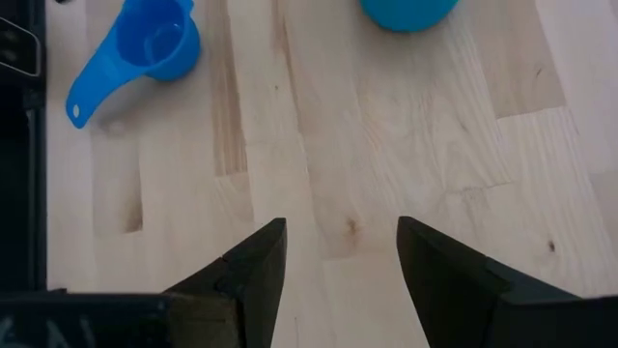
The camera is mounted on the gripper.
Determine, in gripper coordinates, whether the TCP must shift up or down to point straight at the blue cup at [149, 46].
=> Go up.
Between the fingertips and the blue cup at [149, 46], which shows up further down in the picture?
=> In the picture, the fingertips appear further down.
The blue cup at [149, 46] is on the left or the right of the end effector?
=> I'm going with left.
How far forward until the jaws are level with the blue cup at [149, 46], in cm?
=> Estimated 19.3 centimeters.
